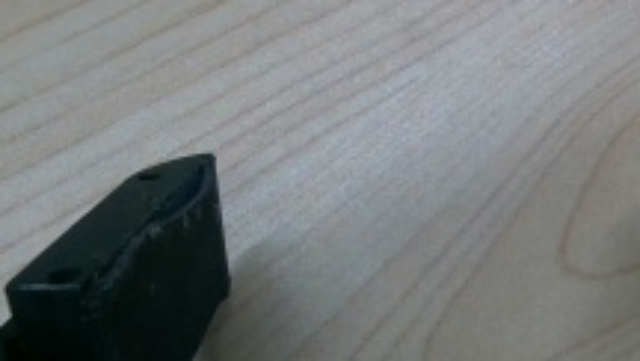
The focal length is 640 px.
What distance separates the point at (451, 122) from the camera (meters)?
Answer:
about 0.111m
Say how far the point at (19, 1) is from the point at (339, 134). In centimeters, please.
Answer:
about 7.1cm
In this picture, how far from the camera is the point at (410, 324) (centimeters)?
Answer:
about 9.5cm
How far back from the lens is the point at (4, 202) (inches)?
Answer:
about 4.5in
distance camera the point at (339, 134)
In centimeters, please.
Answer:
about 11.3cm
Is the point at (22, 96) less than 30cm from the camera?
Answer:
yes
